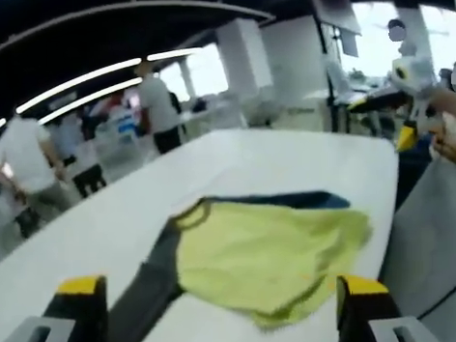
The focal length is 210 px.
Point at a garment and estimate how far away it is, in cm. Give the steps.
Location: (166, 140)
Opposite edges: (155, 145), (179, 137)
Apparent size = sqrt((179 - 155)^2 + (145 - 137)^2) = 25 px
Real size: about 28.3 cm
Distance = focal length * real size / apparent size = 210 * 28.3 / 25 = 237.7 cm
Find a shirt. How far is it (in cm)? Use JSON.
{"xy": [156, 99], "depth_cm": 191.4}
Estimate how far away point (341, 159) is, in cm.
61.5
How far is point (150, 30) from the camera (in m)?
3.17
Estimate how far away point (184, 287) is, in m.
0.34
